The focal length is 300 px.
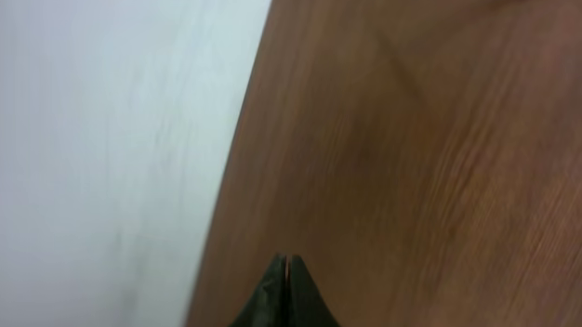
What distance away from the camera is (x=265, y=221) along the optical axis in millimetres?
518

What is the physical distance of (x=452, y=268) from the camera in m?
0.320

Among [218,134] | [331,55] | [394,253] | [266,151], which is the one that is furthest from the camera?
[218,134]

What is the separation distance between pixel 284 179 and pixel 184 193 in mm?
203

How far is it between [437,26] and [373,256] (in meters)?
0.292

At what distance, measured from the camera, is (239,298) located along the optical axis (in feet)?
1.774

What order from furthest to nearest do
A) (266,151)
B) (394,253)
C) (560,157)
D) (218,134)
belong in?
(218,134) → (266,151) → (394,253) → (560,157)

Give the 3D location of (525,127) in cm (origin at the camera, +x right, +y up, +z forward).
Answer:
(22.9, 3.5, 29.0)

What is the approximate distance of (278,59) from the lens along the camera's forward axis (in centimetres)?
54.0

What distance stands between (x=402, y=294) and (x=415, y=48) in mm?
298

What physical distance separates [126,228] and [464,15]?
1.891 ft

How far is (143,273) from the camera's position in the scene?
1.824ft

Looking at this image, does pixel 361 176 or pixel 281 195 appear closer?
pixel 361 176

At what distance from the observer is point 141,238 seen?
53.3 centimetres

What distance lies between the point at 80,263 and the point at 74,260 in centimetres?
1.1

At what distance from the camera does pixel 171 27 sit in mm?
461

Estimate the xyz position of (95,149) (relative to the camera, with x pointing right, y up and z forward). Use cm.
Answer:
(-28.6, 2.1, 43.9)

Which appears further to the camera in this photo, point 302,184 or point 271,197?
point 271,197

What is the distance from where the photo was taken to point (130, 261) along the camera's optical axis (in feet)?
1.741

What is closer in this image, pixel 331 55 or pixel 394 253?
pixel 394 253

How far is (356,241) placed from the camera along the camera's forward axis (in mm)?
399

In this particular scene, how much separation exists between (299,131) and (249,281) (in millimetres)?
276

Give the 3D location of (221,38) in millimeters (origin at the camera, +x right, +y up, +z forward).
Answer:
(-120, 218, 524)
